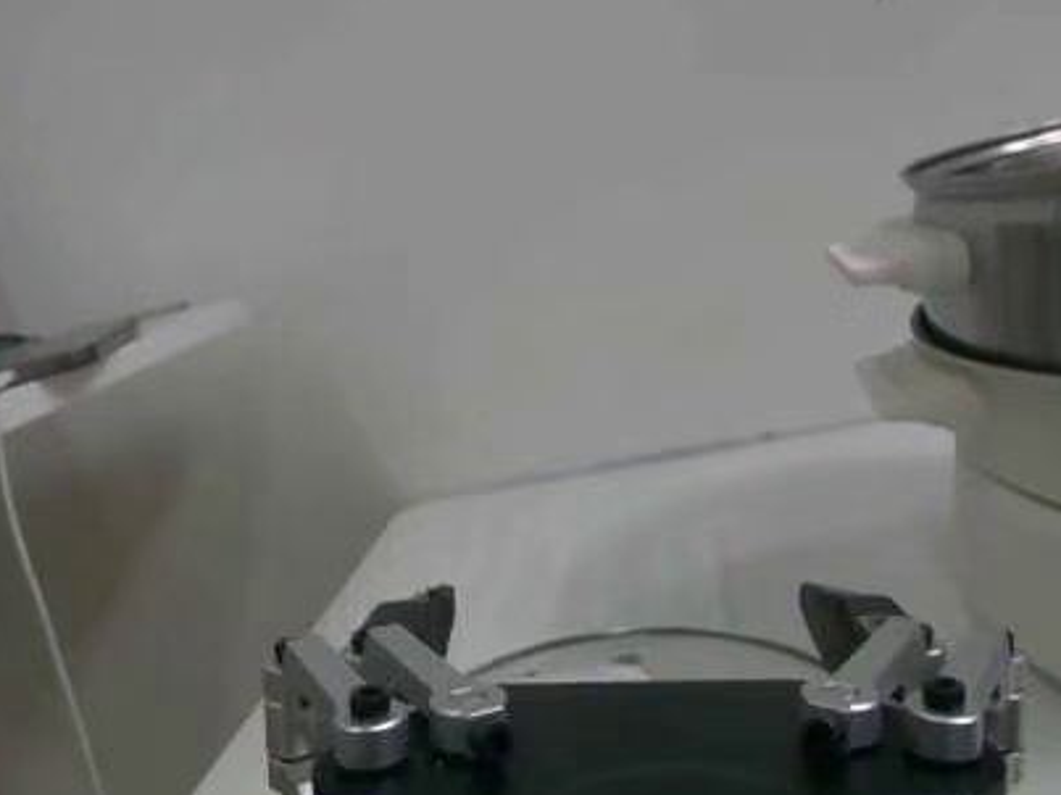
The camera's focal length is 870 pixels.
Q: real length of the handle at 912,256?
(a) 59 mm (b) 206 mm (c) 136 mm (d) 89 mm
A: a
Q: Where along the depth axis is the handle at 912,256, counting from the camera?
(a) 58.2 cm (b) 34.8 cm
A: b
